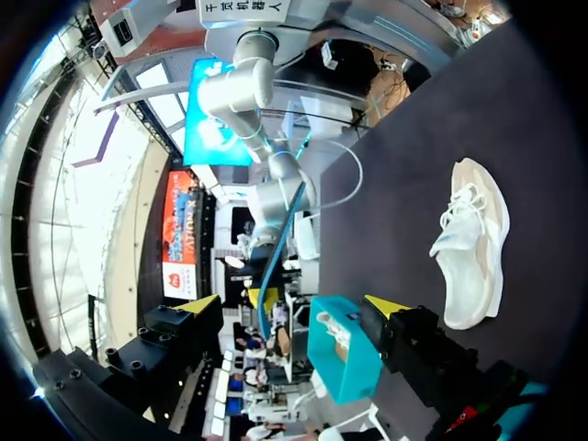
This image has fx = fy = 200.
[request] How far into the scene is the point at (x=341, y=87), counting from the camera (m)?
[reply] Approximately 1.585 meters.
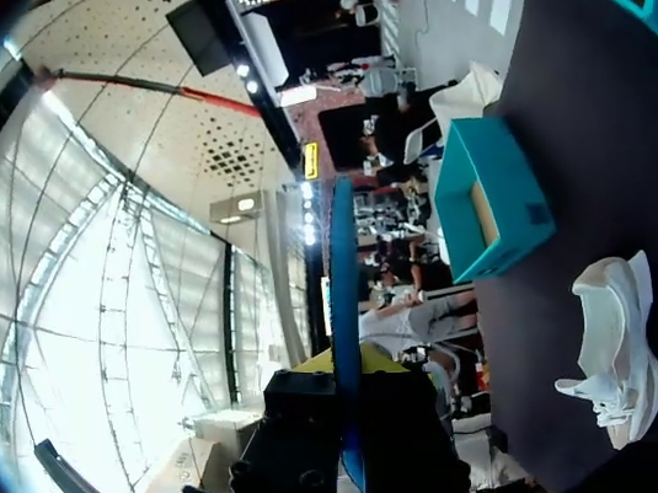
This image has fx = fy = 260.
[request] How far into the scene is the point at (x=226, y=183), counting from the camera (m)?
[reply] Approximately 6.197 meters.
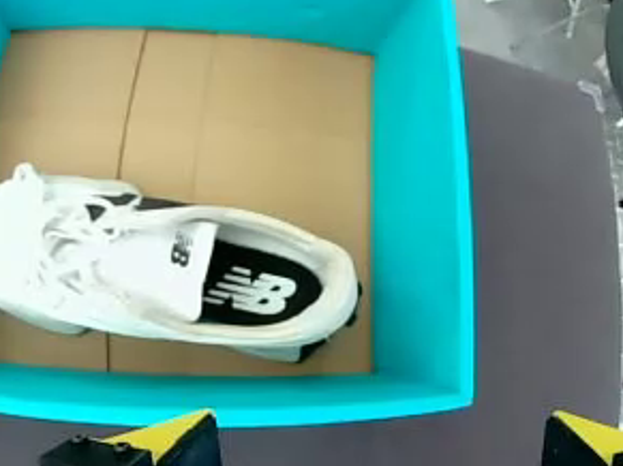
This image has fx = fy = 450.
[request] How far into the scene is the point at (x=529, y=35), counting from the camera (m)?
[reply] Approximately 1.528 meters.
